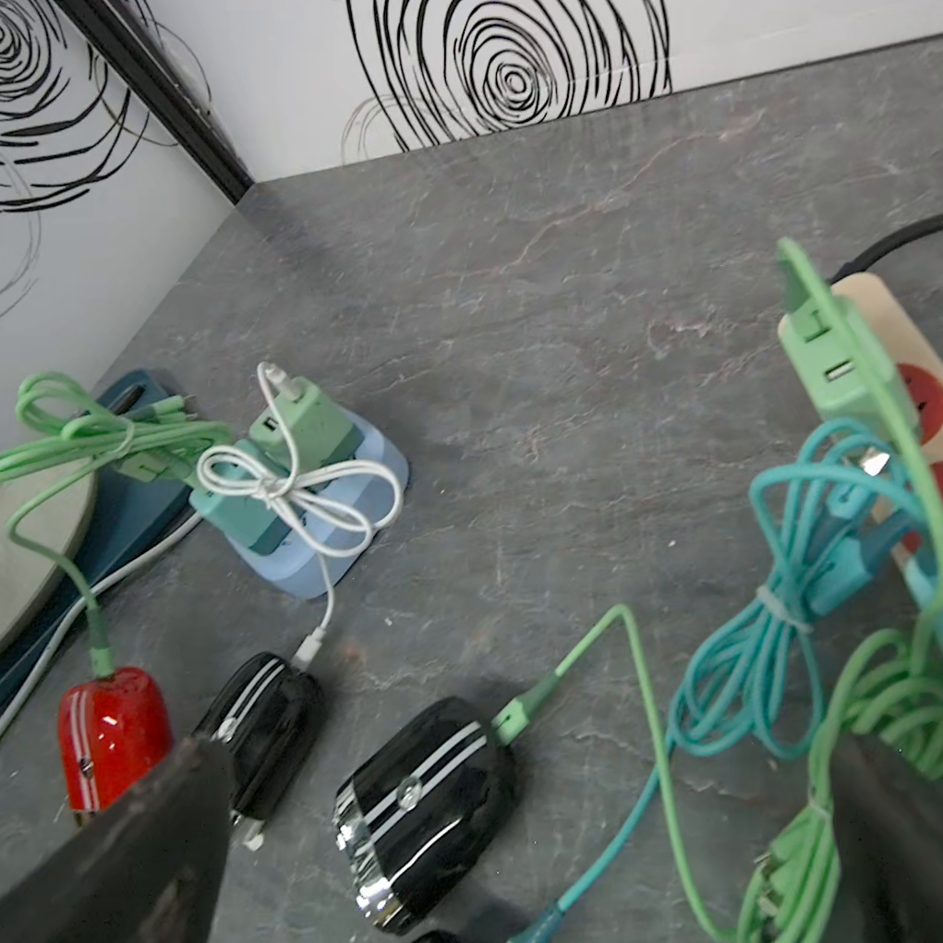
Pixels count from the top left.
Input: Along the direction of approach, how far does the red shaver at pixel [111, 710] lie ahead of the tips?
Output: 14.0 cm
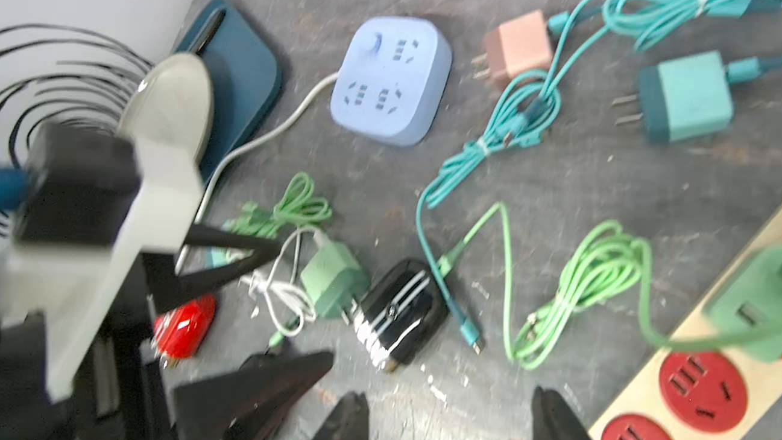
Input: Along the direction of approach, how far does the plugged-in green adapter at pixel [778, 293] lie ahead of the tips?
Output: 5.8 cm
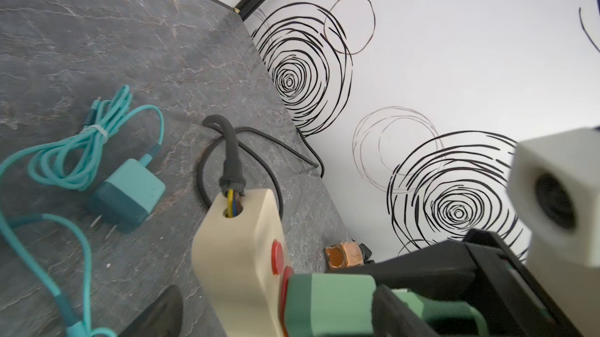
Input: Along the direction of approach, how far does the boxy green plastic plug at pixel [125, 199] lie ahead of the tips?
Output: 9.2 cm
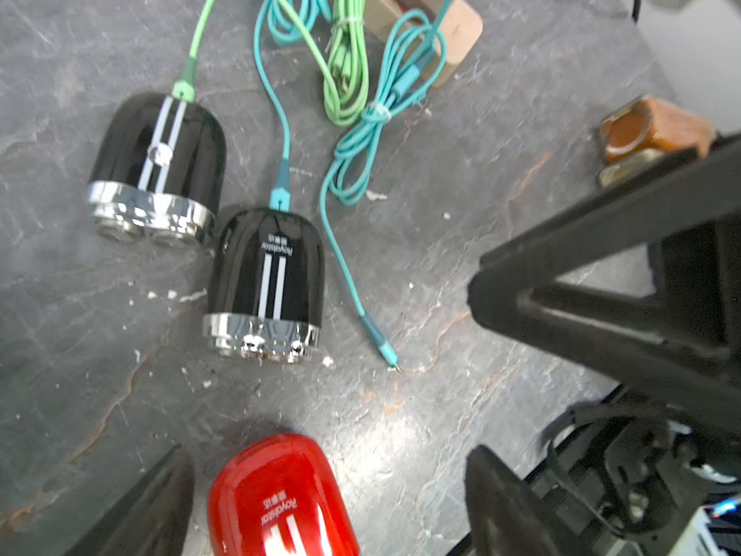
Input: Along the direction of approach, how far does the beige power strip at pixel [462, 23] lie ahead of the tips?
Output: 23.7 cm
